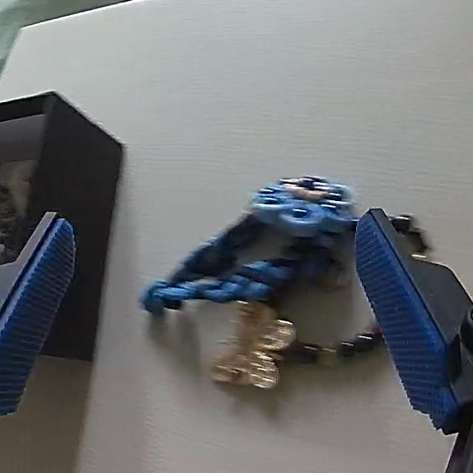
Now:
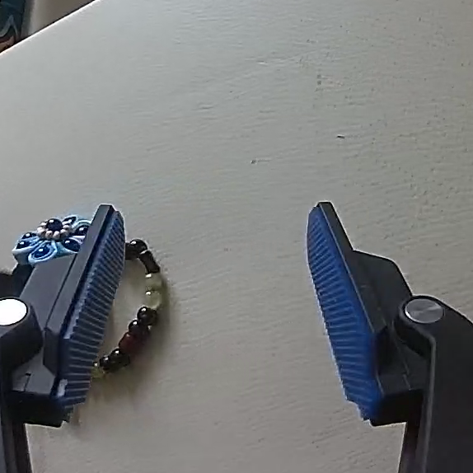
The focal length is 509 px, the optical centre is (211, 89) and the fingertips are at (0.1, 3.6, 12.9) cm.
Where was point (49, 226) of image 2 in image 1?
[301, 184]
